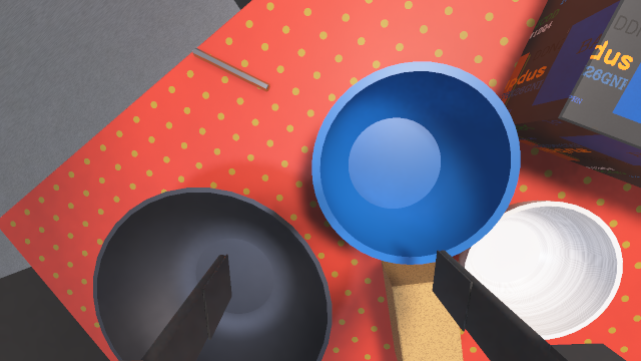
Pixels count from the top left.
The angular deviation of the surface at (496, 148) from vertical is 10°.
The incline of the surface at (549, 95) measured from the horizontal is 90°.
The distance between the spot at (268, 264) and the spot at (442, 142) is 0.162 m.
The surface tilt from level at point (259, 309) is 3°.
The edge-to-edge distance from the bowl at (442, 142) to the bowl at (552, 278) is 0.006 m.
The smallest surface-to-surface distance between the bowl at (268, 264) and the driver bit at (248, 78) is 0.079 m.
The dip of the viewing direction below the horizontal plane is 81°.
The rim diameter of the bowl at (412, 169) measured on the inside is 0.104 m.
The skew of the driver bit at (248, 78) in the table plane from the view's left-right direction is 26°.
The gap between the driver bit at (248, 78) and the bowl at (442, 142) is 0.060 m.
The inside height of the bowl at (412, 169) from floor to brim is 0.041 m.
